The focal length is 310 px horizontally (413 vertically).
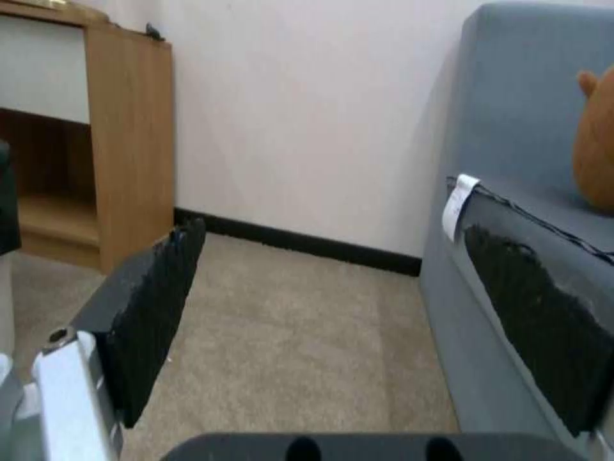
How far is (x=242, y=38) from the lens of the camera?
36.72 inches

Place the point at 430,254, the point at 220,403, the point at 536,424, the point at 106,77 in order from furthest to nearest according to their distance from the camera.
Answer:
1. the point at 430,254
2. the point at 106,77
3. the point at 220,403
4. the point at 536,424

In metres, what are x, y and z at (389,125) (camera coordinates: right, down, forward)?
(0.242, -0.237, 0.921)

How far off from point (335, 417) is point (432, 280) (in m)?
0.394

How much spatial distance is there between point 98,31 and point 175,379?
588 millimetres

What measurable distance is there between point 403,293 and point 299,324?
1.144 feet

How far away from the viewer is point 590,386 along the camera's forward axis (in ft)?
0.243

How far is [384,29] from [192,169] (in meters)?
0.679

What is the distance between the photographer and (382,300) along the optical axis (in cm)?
85.7

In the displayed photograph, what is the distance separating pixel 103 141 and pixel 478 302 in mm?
818

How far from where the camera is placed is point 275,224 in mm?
1037

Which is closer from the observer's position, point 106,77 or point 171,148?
point 106,77

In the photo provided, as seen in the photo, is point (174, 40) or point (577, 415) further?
point (174, 40)

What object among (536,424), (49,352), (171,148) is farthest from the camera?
(171,148)

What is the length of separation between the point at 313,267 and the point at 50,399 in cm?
91.0

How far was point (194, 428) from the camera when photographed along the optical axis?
1.572 feet

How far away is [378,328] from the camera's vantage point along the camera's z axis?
752mm

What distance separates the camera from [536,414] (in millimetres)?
307

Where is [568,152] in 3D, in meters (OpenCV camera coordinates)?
(0.595, -0.136, 0.703)

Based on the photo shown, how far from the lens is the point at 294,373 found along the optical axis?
597mm

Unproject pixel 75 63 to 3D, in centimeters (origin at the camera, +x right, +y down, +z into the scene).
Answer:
(-49.9, -27.1, 66.4)

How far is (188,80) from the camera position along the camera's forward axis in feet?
3.224

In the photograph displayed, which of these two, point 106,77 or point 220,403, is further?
point 106,77
